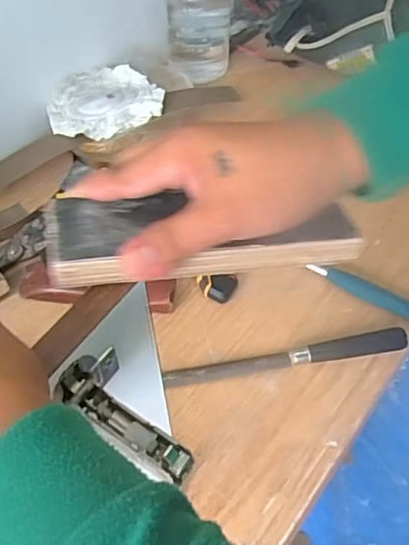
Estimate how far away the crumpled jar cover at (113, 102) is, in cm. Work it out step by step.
Edge pixels: (48, 119), (164, 89)
Actual span ~ 19.1 cm
Span in the image = sqrt((164 - 48)**2 + (119 - 89)**2) = 120 px
Focal length ~ 560 px
Distance = focal length * actual span / span in the image = 560 * 19.1 / 120 = 89.1 cm
